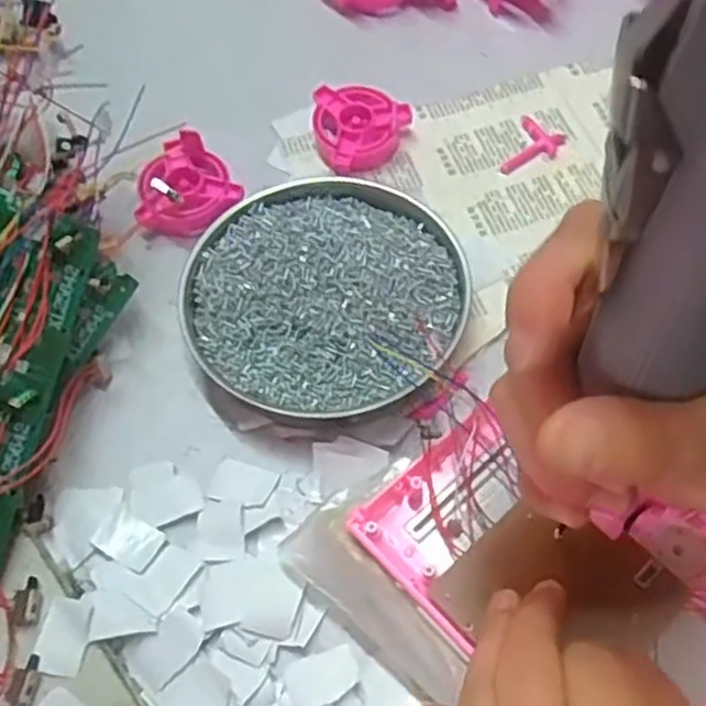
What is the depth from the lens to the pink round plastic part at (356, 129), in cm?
43.5
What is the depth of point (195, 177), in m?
0.398
